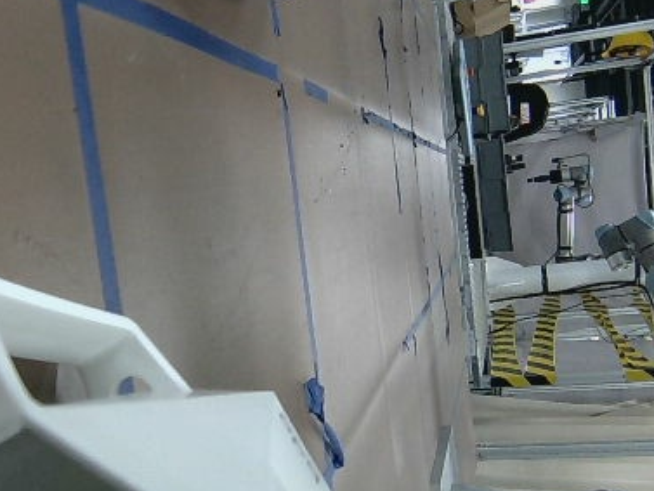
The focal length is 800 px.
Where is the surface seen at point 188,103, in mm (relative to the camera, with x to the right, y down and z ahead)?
(-55, -56, 317)

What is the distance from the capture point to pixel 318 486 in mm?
203

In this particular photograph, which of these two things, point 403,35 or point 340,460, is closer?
point 340,460

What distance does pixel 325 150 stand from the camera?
0.567m

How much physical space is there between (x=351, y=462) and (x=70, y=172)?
1.248 ft

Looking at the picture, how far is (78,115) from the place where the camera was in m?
0.230

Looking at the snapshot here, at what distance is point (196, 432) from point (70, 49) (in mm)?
131

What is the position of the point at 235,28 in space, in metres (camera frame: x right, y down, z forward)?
(-0.044, -0.104, 0.387)

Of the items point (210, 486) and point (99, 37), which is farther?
point (99, 37)

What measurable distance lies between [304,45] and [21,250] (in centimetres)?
36.5

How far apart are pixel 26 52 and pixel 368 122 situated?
1.877ft

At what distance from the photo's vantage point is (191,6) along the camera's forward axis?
13.01 inches

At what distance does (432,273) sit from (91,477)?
3.836 feet

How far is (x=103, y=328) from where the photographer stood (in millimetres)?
193

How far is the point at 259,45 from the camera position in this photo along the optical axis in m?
0.426

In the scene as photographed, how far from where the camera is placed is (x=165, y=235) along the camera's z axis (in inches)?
11.06

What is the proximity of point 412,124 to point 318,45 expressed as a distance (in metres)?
0.616

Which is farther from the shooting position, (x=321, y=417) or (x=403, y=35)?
(x=403, y=35)

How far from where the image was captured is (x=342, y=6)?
0.688 m

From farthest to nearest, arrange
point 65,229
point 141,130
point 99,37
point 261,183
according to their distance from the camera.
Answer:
point 261,183, point 141,130, point 99,37, point 65,229

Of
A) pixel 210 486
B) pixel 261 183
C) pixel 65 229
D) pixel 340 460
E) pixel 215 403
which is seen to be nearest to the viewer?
pixel 210 486

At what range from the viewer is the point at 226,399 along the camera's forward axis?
18.1 cm

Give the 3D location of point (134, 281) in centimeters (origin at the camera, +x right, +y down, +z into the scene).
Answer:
(-6.2, 1.2, 25.4)
